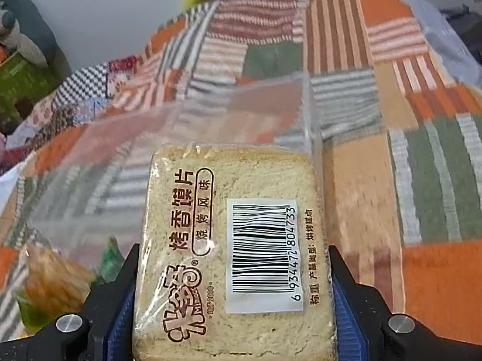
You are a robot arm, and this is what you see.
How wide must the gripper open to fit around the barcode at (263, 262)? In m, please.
Something like 0.020 m.
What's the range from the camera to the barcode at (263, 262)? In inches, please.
I'd say 3.8 in.
